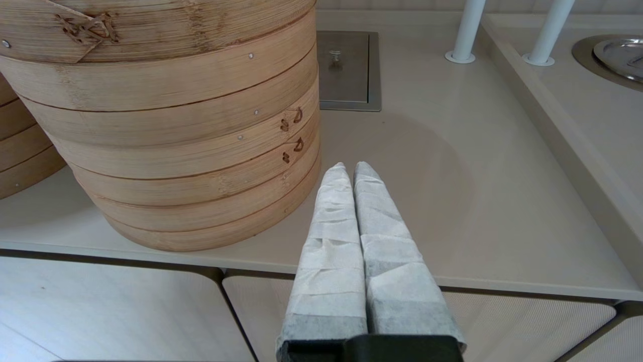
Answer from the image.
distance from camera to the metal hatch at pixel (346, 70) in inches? 18.3in from the camera.
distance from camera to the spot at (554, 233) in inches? 10.5in from the camera.
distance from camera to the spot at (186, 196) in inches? 8.7in from the camera.
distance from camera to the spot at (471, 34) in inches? 18.2in from the camera.
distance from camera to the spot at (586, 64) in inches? 18.0in from the camera.
